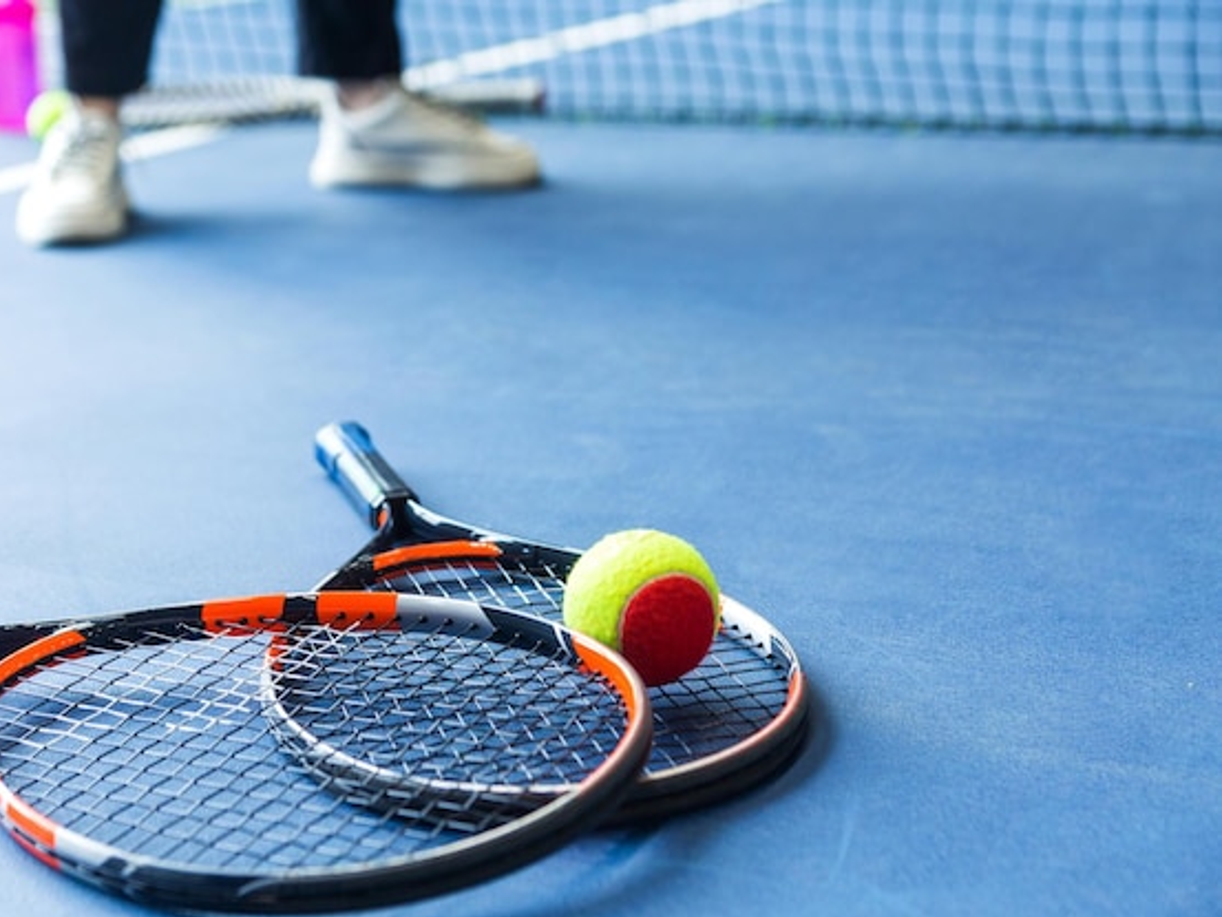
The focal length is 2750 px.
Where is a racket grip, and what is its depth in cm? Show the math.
Pixel: (361, 471)
Edges: (323, 427), (392, 507)
Size in pixels = √((392 − 323)² + (507 − 427)²) = 106 px
Actual size ≈ 5.9 cm
Distance = focal length × actual size ÷ size in pixels = 2750 × 5.9 ÷ 106 = 153.1 cm
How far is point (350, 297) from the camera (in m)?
2.059
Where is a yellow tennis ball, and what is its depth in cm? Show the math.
Pixel: (646, 602)
Edges: (582, 557), (710, 646)
Size in pixels = √((710 − 582)² + (646 − 557)²) = 156 px
Actual size ≈ 7.1 cm
Distance = focal length × actual size ÷ size in pixels = 2750 × 7.1 ÷ 156 = 125.2 cm
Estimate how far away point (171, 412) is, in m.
1.768
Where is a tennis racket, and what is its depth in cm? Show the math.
Pixel: (531, 577)
Edges: (314, 445), (787, 759)
Size in pixels = √((787 − 314)² + (759 − 445)²) = 568 px
Actual size ≈ 26.9 cm
Distance = focal length × actual size ÷ size in pixels = 2750 × 26.9 ÷ 568 = 130.2 cm
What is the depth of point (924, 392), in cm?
175.9
